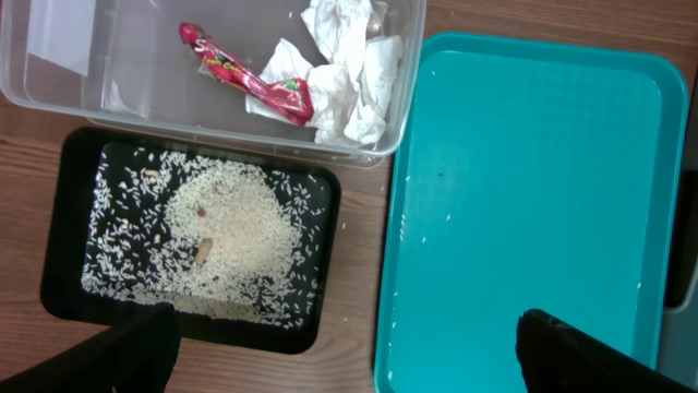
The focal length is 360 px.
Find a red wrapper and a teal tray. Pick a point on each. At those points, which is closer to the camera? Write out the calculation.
Red wrapper: at (285, 96), depth ≈ 34.2 cm
Teal tray: at (539, 154), depth ≈ 38.5 cm
Compare the depths: 34.2 < 38.5
Closer to the camera: red wrapper
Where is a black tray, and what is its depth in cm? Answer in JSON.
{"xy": [69, 301], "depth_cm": 37.0}
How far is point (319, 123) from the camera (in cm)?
35.2
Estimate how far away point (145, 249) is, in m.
0.374
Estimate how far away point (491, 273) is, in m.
0.386
